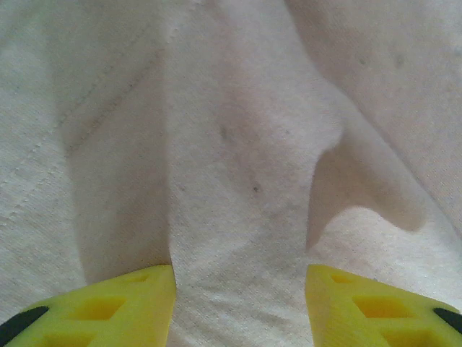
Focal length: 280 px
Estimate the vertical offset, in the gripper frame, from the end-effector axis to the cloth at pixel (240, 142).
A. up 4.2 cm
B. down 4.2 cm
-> A
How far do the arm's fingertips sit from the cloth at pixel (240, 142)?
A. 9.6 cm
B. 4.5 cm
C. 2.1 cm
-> B
